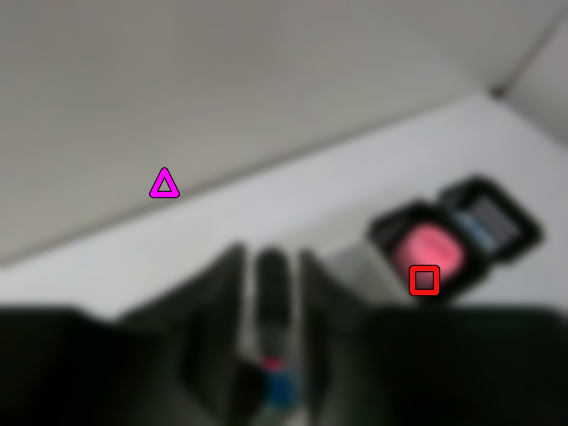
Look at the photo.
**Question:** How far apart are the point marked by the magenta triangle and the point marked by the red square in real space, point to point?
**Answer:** Close to 26.6 centimeters.

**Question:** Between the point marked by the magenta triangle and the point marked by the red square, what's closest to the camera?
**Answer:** The point marked by the red square is in front.

